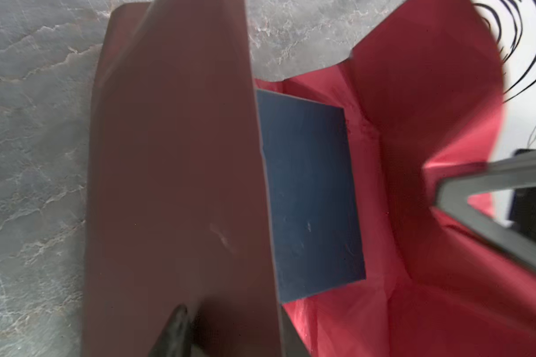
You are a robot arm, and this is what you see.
planar TCP move to the wrapping paper at (530, 343) = Right 17 cm and down 8 cm.
gripper advance to level with the wrapping paper at (530, 343) = 4 cm.
